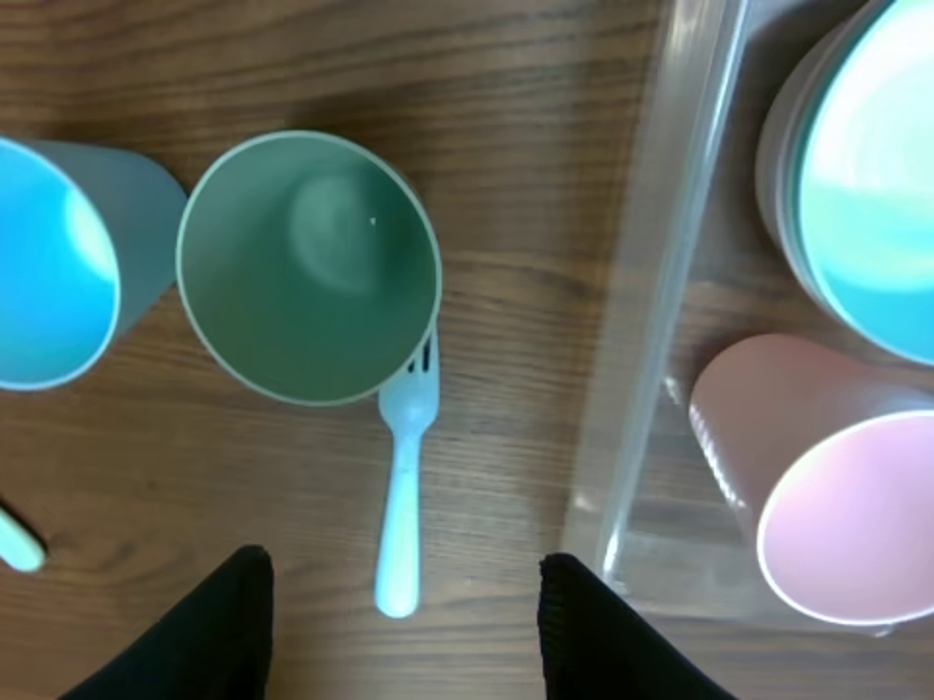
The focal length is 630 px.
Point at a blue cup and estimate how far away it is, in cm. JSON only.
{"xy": [22, 226], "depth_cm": 23.5}
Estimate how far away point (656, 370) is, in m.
0.264
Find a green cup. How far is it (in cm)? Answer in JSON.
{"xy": [312, 269], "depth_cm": 25.6}
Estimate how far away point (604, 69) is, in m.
0.226
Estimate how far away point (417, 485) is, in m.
0.291
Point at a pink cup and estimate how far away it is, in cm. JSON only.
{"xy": [878, 483], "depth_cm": 21.2}
